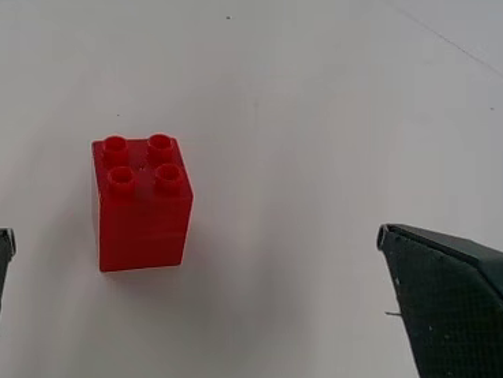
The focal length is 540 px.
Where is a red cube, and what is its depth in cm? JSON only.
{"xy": [141, 202], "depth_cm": 17.4}
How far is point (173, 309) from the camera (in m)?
0.195
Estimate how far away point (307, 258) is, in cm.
21.4
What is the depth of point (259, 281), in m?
0.206
